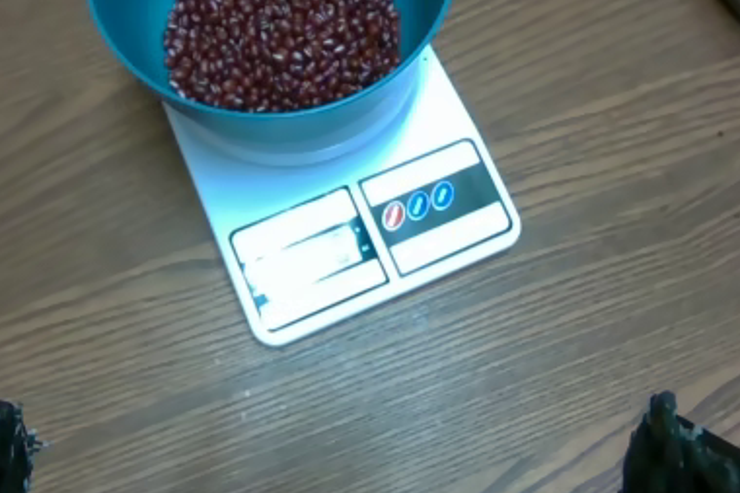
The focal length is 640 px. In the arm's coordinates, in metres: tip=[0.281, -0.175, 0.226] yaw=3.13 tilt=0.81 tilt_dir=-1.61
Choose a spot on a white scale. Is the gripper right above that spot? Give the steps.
White scale: at (355, 215)
Where the gripper would land: (319, 447)
Offset right in the image ≈ 0.017 m
Offset up in the image ≈ 0.114 m
Image right, in the arm's axes = (cos(yaw), sin(yaw)) = (cos(3.13), sin(3.13)) = (-1.000, 0.012)
Image up, in the arm's axes = (-sin(yaw), cos(yaw)) = (-0.012, -1.000)
Move = offset right · image right + offset up · image up = 0.017 · (-1.000, 0.012) + 0.114 · (-0.012, -1.000) = (-0.018, -0.114) m
Goal = tip + move = (0.281, -0.175) + (-0.018, -0.114) = (0.263, -0.289) m
Length of the move = √((-0.018)² + (-0.114)²) = 0.115 m
Lined up (within 0.02 m)? 0.115 ≥ 0.02, so no
